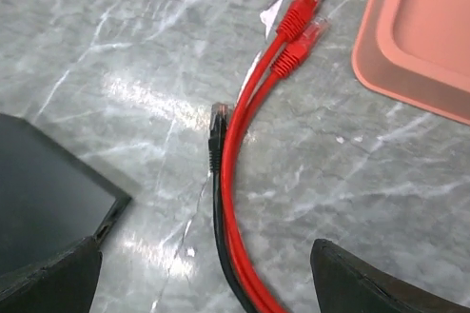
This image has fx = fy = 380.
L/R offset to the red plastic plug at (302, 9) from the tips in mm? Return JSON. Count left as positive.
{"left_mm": -54}
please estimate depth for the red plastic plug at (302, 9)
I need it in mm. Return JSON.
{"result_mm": 219}
